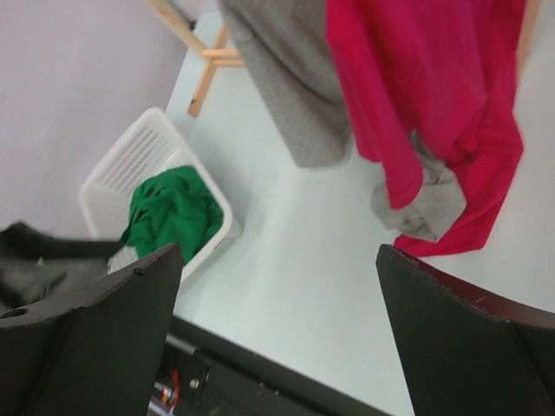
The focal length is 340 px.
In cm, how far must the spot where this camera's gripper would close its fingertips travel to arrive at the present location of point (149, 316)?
5.9

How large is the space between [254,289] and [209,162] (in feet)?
0.954

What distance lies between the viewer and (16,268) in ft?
0.989

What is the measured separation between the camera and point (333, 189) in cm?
57.4

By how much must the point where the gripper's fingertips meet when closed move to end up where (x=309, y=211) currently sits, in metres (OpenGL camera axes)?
(0.048, 0.014, -0.433)

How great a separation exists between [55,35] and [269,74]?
55.2cm

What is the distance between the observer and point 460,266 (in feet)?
1.511

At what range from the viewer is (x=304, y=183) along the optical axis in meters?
0.602

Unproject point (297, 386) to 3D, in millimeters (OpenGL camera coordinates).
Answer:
(25, -271, -518)

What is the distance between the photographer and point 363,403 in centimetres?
47.1

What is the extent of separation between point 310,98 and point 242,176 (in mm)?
264

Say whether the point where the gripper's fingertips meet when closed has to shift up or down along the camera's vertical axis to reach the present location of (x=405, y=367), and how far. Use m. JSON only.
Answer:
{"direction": "down", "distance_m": 0.038}

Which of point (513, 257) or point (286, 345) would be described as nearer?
point (513, 257)

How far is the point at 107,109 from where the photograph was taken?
2.532 ft

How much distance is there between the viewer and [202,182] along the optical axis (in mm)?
615

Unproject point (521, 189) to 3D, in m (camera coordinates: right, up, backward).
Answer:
(0.322, 0.028, -0.450)

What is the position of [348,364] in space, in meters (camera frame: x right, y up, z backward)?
(0.097, -0.226, -0.493)

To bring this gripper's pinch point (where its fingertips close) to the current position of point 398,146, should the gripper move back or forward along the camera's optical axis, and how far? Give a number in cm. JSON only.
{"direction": "forward", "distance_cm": 12.5}

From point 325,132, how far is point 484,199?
230 mm

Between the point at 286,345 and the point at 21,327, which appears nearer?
the point at 21,327

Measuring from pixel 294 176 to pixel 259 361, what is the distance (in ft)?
1.056

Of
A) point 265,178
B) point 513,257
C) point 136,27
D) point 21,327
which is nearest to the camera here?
point 21,327

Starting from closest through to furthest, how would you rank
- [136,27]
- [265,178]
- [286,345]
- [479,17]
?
[479,17] < [286,345] < [265,178] < [136,27]

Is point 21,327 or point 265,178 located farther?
point 265,178

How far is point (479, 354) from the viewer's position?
0.072 m

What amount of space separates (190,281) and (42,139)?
41.6 centimetres

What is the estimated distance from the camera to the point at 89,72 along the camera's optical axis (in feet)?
2.377
